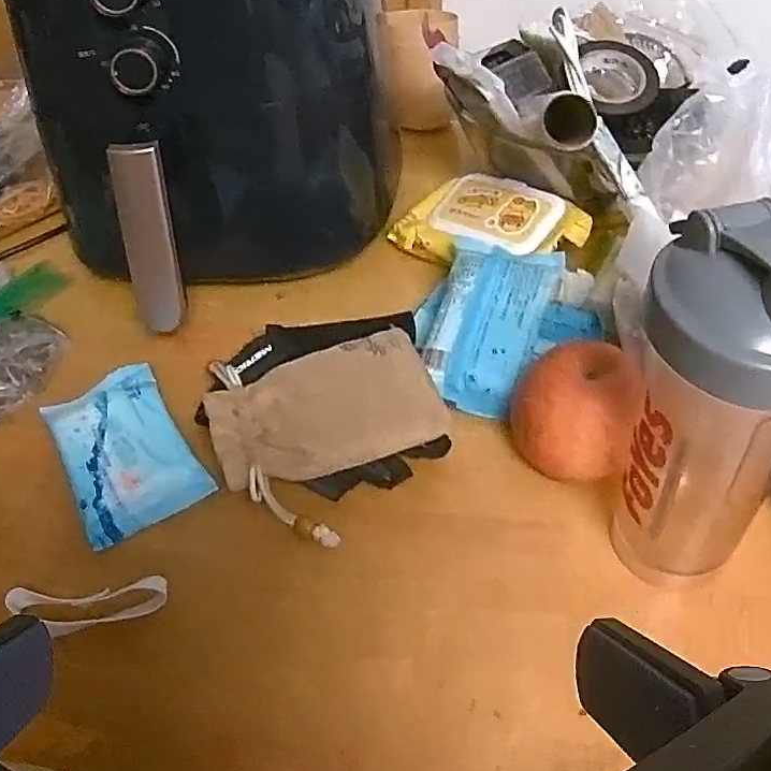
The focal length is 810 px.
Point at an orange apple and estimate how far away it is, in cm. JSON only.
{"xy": [570, 412], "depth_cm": 39.6}
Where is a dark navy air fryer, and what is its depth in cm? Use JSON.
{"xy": [194, 44], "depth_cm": 42.5}
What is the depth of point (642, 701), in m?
0.114
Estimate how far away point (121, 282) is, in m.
0.591
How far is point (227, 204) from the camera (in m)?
0.505
